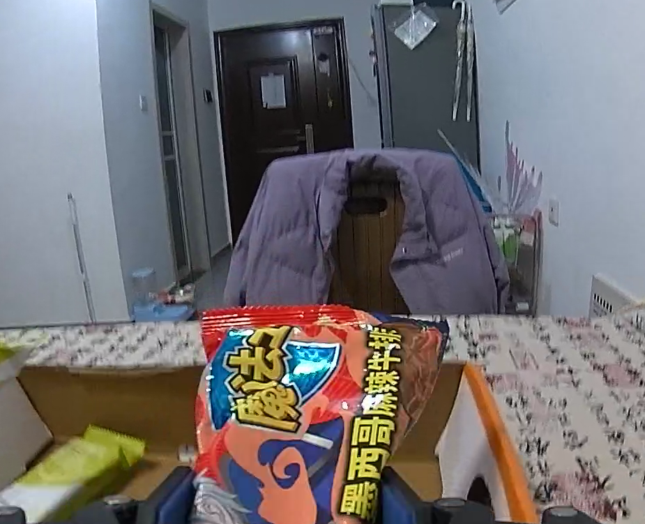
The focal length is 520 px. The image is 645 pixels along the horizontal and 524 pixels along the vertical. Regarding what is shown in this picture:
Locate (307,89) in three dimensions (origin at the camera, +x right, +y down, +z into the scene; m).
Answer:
(-0.112, -1.570, 4.537)

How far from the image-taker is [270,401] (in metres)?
0.15

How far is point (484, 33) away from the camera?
2.41m

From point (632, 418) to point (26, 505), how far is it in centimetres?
42.6

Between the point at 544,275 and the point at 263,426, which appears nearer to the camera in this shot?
the point at 263,426

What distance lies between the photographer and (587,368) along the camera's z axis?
0.43m

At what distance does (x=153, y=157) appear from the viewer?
319.8cm

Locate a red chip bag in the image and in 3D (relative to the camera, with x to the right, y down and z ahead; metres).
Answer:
(312, 409), at (-0.003, 0.043, 0.147)

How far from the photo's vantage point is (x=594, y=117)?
1310 mm

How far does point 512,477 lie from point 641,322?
18.00 inches

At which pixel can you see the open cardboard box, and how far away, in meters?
[482,409], 0.242 meters

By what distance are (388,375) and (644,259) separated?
1.19m

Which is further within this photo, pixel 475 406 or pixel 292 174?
pixel 292 174

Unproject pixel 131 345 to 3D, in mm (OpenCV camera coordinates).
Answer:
(-211, 88, 542)

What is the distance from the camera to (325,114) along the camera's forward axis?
4.58 metres

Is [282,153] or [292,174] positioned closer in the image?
[292,174]

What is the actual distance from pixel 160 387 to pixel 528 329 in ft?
1.31

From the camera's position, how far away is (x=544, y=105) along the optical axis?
1.73m

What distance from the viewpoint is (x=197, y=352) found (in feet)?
1.68
